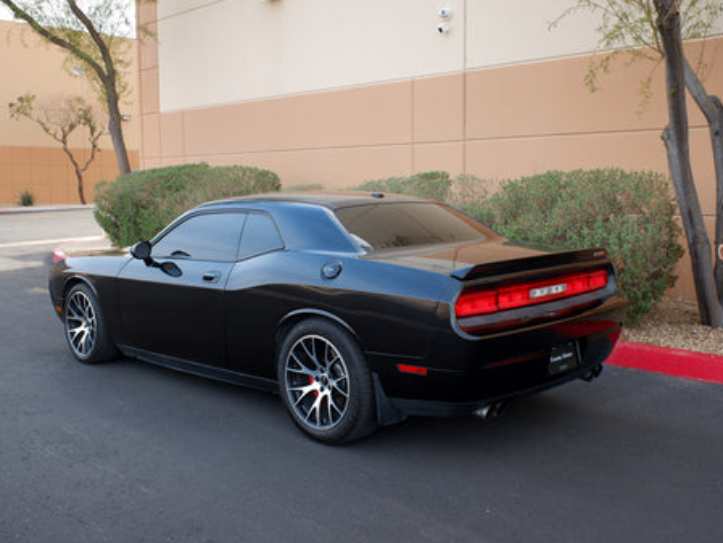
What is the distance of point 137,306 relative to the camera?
5804mm

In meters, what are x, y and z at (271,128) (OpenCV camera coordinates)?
(-1.68, -2.67, 14.27)

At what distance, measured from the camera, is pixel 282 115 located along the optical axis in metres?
14.0

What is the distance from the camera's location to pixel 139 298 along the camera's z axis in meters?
5.78

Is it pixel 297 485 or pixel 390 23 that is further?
pixel 390 23

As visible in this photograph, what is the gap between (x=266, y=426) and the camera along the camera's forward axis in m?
4.87

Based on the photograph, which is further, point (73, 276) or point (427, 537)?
point (73, 276)

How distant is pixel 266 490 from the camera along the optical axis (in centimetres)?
387

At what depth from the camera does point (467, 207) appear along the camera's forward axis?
8.72 m

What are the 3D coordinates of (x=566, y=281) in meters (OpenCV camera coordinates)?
(1.21, 0.06, 4.54)

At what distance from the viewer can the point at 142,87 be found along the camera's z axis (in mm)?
17674

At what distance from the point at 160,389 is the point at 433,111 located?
23.5ft

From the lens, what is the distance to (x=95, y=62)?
1735 cm

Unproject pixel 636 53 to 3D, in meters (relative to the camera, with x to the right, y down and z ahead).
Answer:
(2.91, -2.30, 8.15)

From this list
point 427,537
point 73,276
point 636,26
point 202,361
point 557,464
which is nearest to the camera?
point 427,537

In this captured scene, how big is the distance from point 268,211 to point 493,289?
1769mm

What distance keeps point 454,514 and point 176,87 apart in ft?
47.9

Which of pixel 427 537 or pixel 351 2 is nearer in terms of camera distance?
pixel 427 537

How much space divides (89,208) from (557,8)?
100ft

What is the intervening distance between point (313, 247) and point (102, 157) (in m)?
39.5

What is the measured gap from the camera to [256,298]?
16.1 feet

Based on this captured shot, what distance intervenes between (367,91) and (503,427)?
866 cm

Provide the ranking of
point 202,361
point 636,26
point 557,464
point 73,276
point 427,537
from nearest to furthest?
1. point 427,537
2. point 557,464
3. point 202,361
4. point 73,276
5. point 636,26
